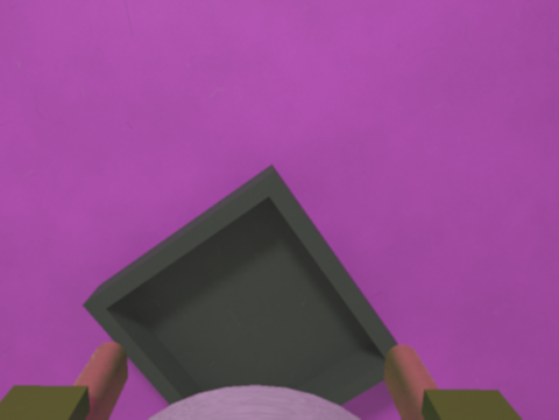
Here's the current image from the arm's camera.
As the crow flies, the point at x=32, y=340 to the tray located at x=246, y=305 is 12.0 cm.
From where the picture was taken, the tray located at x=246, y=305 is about 23.3 cm away.
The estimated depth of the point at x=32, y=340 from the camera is 23.7 cm.
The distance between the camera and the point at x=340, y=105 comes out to 21.3 cm.
